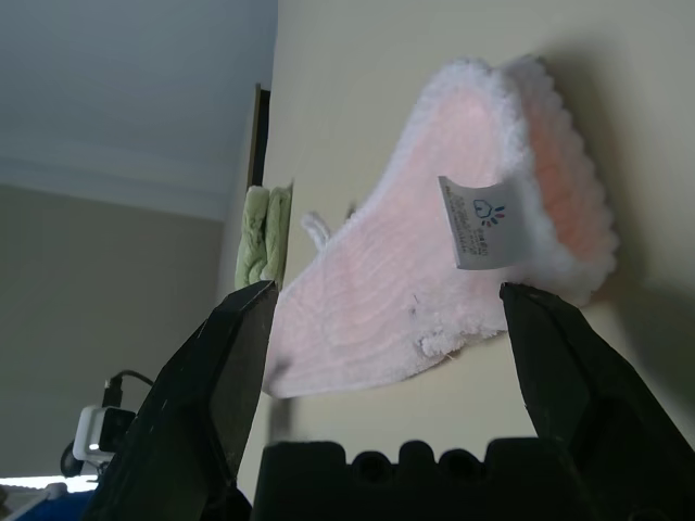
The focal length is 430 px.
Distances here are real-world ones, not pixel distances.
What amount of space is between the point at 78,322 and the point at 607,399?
7.591 feet

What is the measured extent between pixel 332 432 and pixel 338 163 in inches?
9.49

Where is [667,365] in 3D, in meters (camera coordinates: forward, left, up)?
(0.103, -0.080, -0.026)

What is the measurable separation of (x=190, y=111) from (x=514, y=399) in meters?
2.089

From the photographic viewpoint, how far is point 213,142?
2142 millimetres

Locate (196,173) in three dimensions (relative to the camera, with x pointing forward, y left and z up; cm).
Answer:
(225.6, 76.2, 45.7)

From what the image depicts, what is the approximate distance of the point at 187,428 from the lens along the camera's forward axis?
0.074 m

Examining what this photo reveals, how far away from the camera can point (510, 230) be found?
12.3 centimetres

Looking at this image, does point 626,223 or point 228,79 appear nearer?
point 626,223

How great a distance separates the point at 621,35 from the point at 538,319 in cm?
9.5

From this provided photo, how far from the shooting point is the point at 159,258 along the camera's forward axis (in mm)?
2170

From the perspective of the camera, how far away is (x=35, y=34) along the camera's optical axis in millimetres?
1562

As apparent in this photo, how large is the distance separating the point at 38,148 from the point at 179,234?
759mm

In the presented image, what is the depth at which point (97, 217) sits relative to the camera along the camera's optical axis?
2114 mm

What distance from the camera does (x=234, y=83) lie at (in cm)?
183.5

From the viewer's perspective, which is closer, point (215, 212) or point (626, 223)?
point (626, 223)

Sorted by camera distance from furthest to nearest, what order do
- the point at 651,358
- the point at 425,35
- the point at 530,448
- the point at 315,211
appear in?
the point at 315,211 → the point at 425,35 → the point at 651,358 → the point at 530,448

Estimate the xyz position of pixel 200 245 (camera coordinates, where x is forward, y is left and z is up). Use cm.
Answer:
(225.0, 73.6, 7.1)

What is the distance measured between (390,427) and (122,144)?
227.7cm

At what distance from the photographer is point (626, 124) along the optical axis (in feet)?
0.398

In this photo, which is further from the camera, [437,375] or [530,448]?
[437,375]

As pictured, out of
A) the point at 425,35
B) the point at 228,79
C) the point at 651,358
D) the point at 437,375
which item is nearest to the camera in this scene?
the point at 651,358

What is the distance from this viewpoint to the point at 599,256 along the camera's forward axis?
11.8 cm
